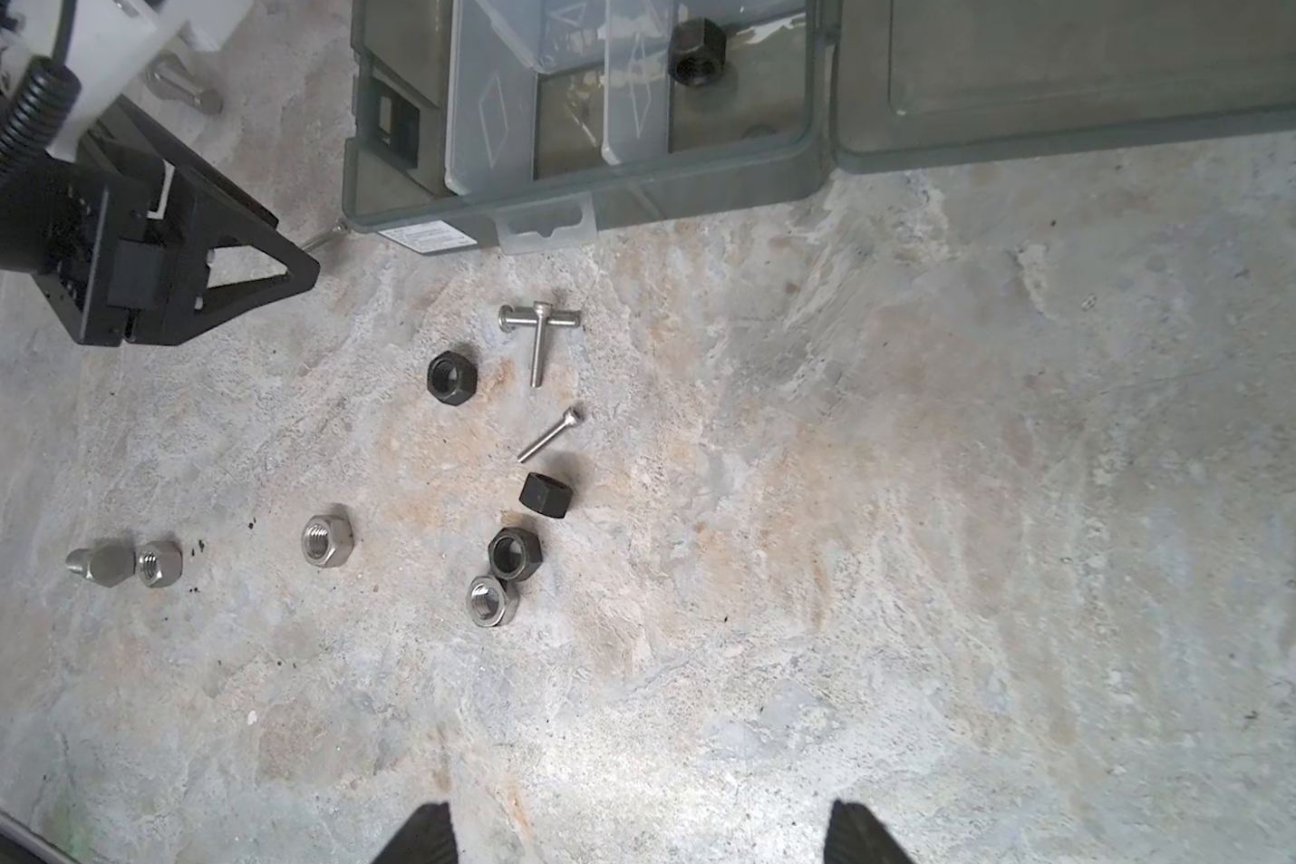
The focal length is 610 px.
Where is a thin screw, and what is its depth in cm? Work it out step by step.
Pixel: (573, 416)
Edge pixels: (518, 455), (579, 411)
Size in pixels = √((579 - 518)² + (455 - 411)²) = 75 px
Physical size ≈ 3.6 cm
Depth = focal length · physical size / size in pixels = 610 · 3.6 / 75 = 29.3 cm
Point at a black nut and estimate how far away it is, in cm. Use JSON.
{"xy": [513, 552], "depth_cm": 28.1}
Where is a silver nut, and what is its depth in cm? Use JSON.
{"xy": [325, 541], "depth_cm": 32.6}
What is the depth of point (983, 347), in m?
0.209
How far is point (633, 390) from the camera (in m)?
0.262
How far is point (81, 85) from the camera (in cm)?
20.5
